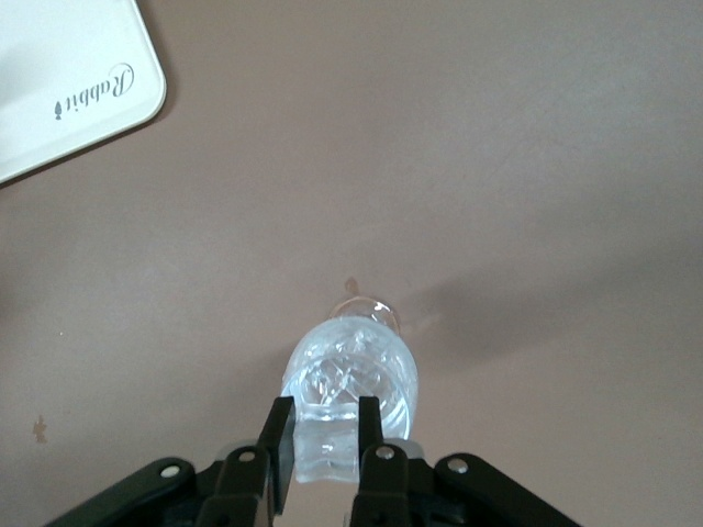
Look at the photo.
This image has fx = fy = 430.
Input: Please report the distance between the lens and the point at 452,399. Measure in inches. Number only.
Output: 15.4
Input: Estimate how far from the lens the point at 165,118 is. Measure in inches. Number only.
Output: 15.7
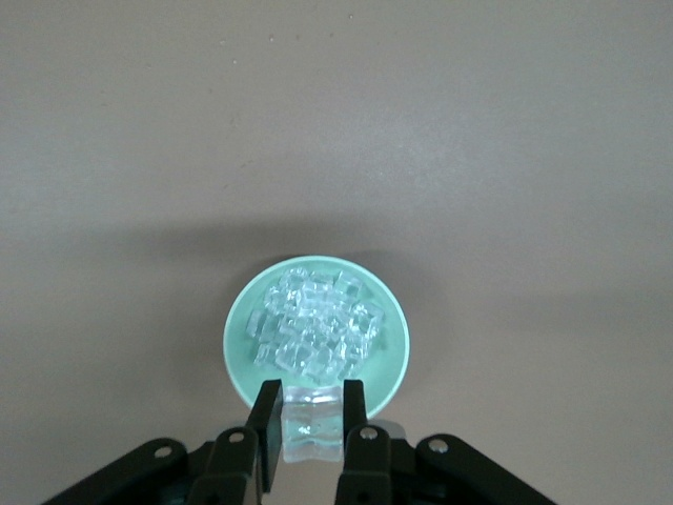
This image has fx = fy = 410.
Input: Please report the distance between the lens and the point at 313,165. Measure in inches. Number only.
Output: 12.9
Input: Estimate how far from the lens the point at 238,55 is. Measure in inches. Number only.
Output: 12.4
